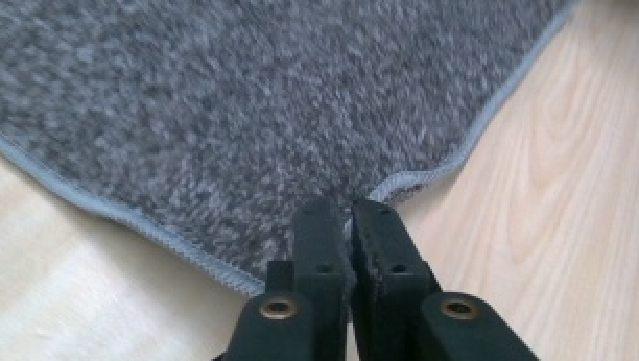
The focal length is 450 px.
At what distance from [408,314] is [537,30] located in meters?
0.25

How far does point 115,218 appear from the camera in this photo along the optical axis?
128mm

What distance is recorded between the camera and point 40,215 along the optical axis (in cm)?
12.6

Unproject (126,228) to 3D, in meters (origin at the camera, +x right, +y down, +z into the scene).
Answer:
(-0.058, 0.014, 0.132)

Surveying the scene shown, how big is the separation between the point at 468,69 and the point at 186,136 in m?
0.14

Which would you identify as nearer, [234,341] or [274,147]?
[234,341]

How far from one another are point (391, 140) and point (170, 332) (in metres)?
0.11

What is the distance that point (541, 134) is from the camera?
22.1 cm

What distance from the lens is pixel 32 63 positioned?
150 mm

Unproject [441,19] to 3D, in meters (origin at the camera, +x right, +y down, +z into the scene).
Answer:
(0.062, -0.081, 0.239)

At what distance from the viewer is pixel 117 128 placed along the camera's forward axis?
14.5cm

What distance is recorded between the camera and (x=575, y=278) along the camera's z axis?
0.575 ft

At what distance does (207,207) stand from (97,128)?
45 millimetres

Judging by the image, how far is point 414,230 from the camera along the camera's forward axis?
165mm

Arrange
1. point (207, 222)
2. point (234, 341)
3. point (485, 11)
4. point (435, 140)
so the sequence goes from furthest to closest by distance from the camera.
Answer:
point (485, 11)
point (435, 140)
point (207, 222)
point (234, 341)

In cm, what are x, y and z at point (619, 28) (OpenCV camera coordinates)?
(19.8, -10.0, 31.4)

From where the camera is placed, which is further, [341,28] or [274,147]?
[341,28]

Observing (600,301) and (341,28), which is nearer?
(600,301)

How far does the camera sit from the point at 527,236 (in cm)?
18.0

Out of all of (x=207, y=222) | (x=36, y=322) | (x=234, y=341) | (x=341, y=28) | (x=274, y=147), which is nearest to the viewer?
(x=234, y=341)

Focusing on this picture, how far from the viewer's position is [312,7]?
21.2 centimetres

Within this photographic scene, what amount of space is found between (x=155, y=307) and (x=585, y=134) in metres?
0.22

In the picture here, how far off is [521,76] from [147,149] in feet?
0.61
